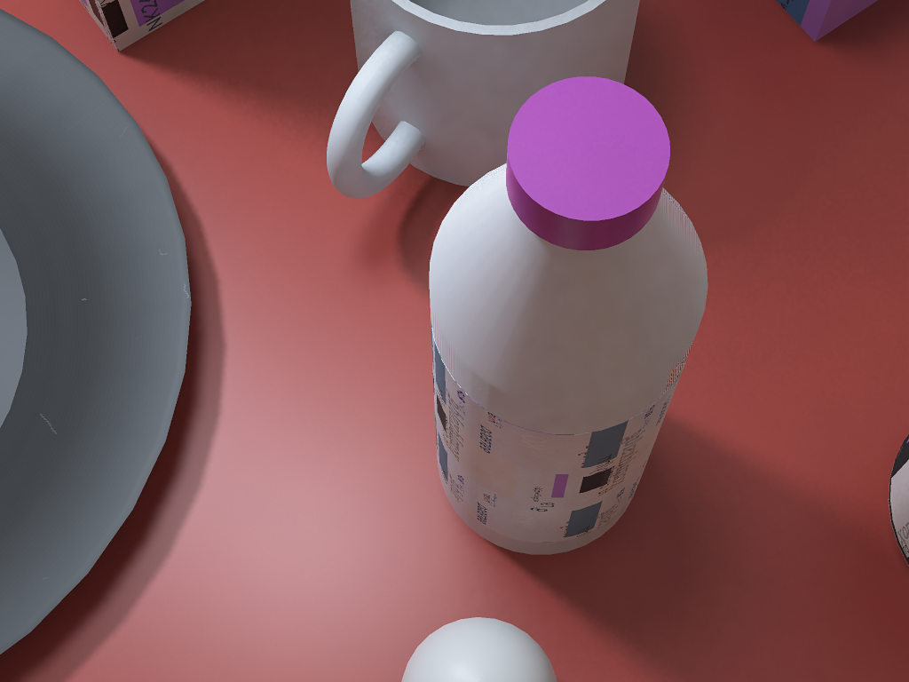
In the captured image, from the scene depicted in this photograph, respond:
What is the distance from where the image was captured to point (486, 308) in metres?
0.322

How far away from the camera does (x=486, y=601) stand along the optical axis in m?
0.451

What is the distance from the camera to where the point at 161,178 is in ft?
1.573

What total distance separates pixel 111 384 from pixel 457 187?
126 millimetres

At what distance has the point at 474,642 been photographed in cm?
40.8

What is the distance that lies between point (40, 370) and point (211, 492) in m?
0.065

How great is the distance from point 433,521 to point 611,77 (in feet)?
0.471

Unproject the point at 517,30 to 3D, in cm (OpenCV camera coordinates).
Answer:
(1.7, -8.3, 41.6)

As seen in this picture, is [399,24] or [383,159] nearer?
[399,24]

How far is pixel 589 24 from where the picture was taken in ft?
1.392

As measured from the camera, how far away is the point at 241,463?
467mm

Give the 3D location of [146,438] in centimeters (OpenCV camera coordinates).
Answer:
(-8.9, 2.8, 45.0)

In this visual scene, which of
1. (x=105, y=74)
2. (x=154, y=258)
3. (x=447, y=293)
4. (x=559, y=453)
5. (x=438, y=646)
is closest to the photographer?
(x=447, y=293)

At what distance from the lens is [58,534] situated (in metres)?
0.443

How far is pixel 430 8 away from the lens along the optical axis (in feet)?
1.704

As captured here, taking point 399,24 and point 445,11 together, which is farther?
point 445,11

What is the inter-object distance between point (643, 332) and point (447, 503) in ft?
0.509

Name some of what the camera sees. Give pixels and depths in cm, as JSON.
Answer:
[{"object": "mug", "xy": [462, 80], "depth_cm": 43.9}]
